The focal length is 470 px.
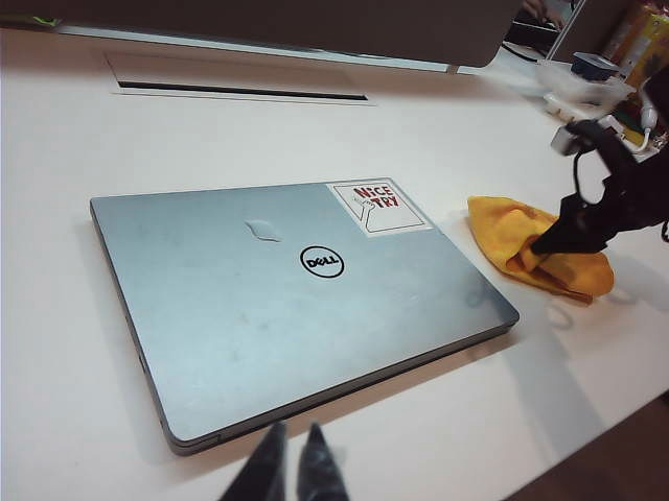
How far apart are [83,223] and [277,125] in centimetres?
30.2

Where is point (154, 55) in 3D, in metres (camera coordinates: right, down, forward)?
(-0.265, -0.275, 0.668)

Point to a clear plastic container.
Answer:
(579, 81)

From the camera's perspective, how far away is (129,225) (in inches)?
15.15

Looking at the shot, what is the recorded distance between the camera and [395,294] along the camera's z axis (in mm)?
419

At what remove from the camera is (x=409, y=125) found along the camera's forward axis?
76.6 centimetres

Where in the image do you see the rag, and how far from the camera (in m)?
(512, 235), 0.537 m

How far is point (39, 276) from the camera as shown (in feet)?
1.137

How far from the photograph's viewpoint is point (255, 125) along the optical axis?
612 millimetres

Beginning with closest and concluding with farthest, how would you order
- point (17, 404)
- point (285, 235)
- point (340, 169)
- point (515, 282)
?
point (17, 404)
point (285, 235)
point (515, 282)
point (340, 169)

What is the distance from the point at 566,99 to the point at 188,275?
38.64 inches

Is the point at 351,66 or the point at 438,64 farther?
the point at 438,64

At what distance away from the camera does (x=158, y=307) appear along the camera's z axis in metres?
0.334

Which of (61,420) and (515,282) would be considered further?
(515,282)

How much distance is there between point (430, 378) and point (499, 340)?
0.325 feet

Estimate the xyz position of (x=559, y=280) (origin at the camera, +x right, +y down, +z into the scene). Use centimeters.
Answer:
(24.0, 3.2, 52.8)

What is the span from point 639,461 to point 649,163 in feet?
0.890

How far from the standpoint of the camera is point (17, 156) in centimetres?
43.3

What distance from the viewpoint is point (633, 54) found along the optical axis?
3.961 ft
